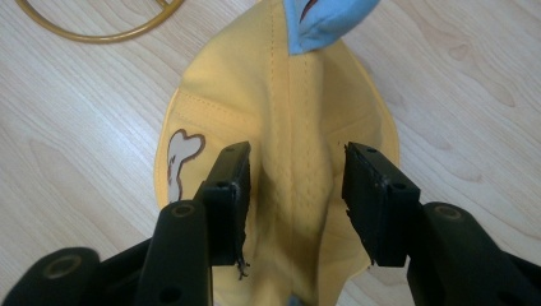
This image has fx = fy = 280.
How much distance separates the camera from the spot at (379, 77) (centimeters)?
21.3 cm
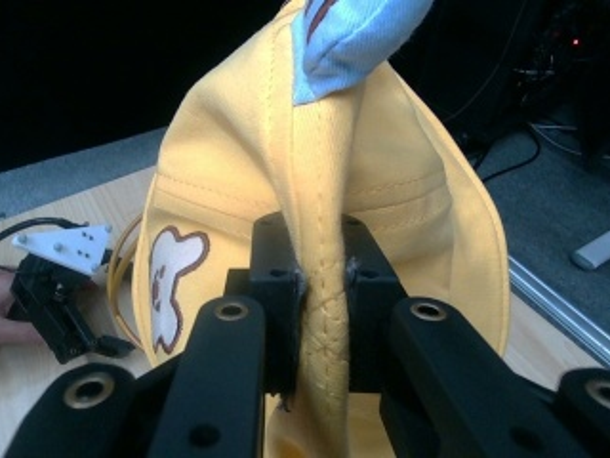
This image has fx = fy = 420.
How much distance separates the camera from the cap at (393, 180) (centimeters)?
12.1 cm
